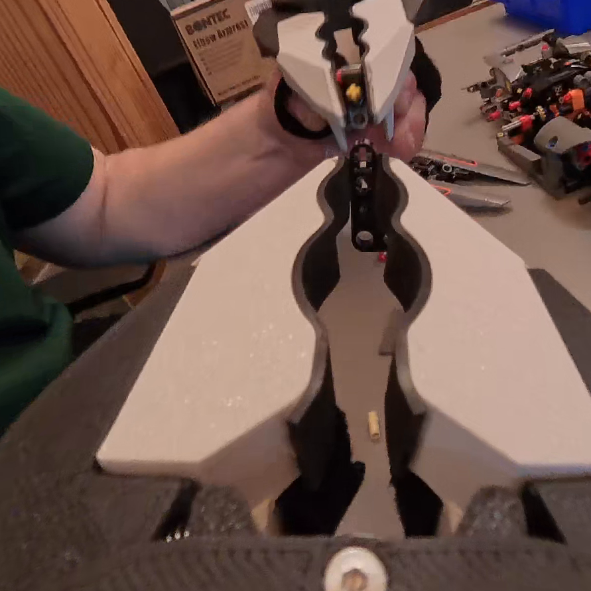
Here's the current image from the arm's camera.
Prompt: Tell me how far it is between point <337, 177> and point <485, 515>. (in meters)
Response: Best guess: 0.079 meters.

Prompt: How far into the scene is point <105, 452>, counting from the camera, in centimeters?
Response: About 7.2 centimeters from the camera.

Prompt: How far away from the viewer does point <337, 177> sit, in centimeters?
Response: 12.0 centimeters.

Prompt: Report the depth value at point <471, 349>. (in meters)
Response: Point <471, 349> sits about 0.078 meters away.

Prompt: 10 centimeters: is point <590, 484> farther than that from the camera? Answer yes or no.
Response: No.

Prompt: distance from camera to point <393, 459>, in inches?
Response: 9.7 inches, roughly.

